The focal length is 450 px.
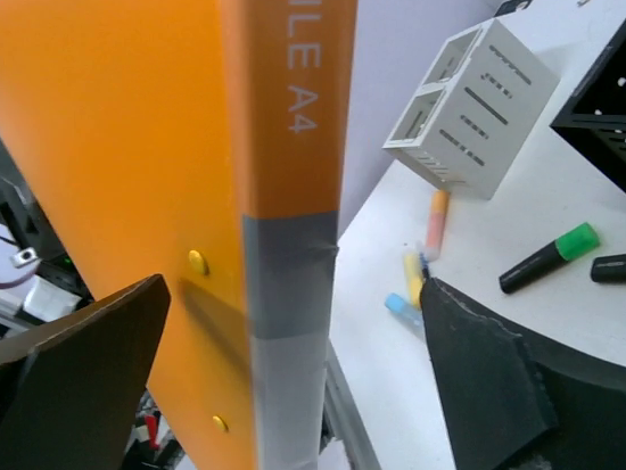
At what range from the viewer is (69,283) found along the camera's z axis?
45.8 centimetres

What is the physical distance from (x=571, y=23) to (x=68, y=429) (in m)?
0.771

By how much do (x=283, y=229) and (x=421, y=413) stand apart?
1.477 feet

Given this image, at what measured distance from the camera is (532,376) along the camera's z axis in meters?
0.075

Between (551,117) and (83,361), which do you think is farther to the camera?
(551,117)

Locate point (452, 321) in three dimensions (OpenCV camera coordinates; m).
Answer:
(0.036, 0.023, 0.116)

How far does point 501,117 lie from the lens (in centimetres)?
57.1

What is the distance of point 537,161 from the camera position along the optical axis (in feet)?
1.784

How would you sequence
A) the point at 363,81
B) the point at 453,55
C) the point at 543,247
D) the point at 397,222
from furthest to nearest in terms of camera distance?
1. the point at 363,81
2. the point at 397,222
3. the point at 453,55
4. the point at 543,247

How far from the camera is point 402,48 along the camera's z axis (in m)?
0.894

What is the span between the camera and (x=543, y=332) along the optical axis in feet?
1.352

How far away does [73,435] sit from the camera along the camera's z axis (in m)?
0.089

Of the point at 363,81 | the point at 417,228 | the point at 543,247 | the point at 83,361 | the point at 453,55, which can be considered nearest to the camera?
the point at 83,361

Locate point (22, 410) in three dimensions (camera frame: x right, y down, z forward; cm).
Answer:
(-4.8, 2.9, 7.3)

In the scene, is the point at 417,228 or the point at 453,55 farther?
the point at 417,228

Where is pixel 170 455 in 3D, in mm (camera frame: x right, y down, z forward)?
(-386, 597, 1194)

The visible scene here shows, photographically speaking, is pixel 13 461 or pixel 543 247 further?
pixel 543 247

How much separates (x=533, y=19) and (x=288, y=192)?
812mm

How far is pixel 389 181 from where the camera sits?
892 mm

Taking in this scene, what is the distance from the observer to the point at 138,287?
127 millimetres

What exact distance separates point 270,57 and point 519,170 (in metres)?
0.552

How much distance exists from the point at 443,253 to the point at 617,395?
578mm

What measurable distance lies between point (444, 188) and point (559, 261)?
0.272 metres
